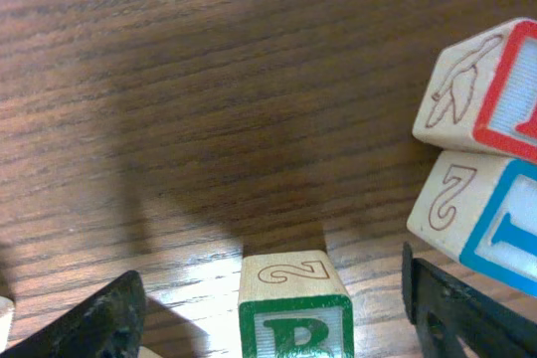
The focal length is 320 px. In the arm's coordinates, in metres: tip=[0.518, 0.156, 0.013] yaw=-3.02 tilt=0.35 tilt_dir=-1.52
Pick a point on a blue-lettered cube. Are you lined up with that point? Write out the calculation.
Blue-lettered cube: at (509, 224)
Going straight down, the gripper lands at: (266, 296)
Offset right in the picture: about 0.062 m
Offset up in the picture: about 0.025 m
Picture right, in the arm's axes = (cos(yaw), sin(yaw)) = (cos(-3.02), sin(-3.02)) = (-0.993, -0.121)
Picture up, in the arm's axes = (-sin(yaw), cos(yaw)) = (0.121, -0.993)
Move = offset right * picture right + offset up * picture up = 0.062 * (-0.993, -0.121) + 0.025 * (0.121, -0.993) = (-0.059, -0.032) m
New position = tip + move = (0.518, 0.156) + (-0.059, -0.032) = (0.459, 0.124) m
Length of the move = sqrt((-0.059)^2 + (-0.032)^2) = 0.067 m
Lined up (within 0.02 m)? 0.067 >= 0.02, so no
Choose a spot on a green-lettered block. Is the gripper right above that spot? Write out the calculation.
Green-lettered block: at (294, 288)
Going straight down, the gripper lands at: (266, 296)
Offset right in the picture: about 0.008 m
Offset up in the picture: about 0.005 m
Picture right, in the arm's axes = (cos(yaw), sin(yaw)) = (cos(-3.02), sin(-3.02)) = (-0.993, -0.121)
Picture up, in the arm's axes = (-sin(yaw), cos(yaw)) = (0.121, -0.993)
Move = offset right * picture right + offset up * picture up = 0.008 * (-0.993, -0.121) + 0.005 * (0.121, -0.993) = (-0.007, -0.006) m
New position = tip + move = (0.518, 0.156) + (-0.007, -0.006) = (0.511, 0.150) m
Length of the move = sqrt((-0.007)^2 + (-0.006)^2) = 0.009 m
Lined up (within 0.02 m)? 0.009 < 0.02, so yes
